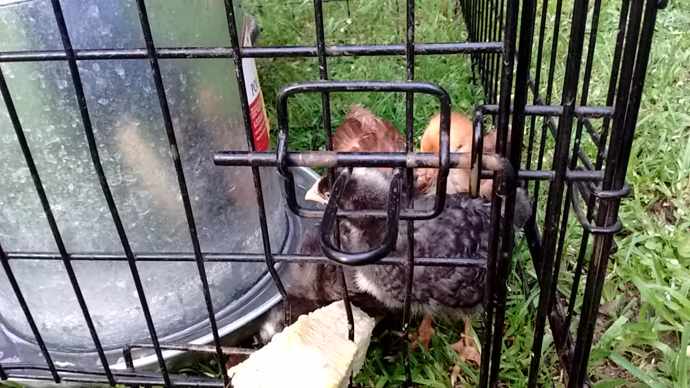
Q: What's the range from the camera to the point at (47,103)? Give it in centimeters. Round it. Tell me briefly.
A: Looking through the camera, the point at (47,103) is about 45 cm away.
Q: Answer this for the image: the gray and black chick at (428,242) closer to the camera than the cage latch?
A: no
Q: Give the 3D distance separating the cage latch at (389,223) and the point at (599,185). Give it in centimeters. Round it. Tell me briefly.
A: The distance of the cage latch at (389,223) from the point at (599,185) is about 10 cm.
